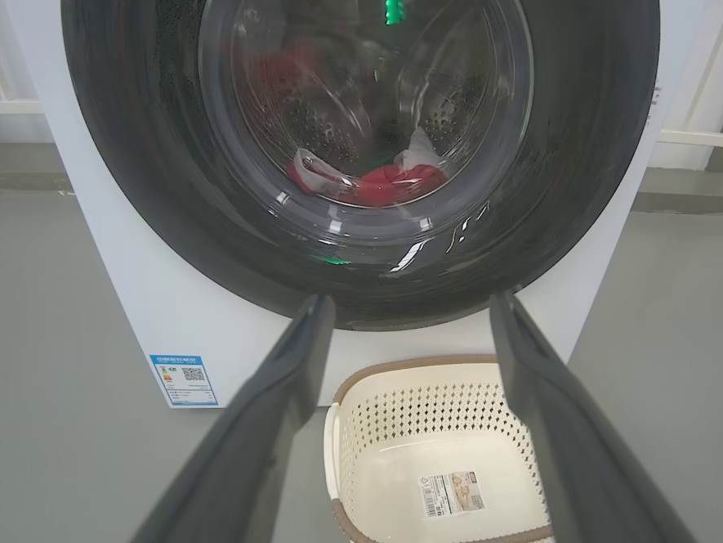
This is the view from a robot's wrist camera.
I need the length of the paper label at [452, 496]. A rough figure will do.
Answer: 78 millimetres
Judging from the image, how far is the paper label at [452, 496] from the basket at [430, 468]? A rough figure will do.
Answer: 47 millimetres
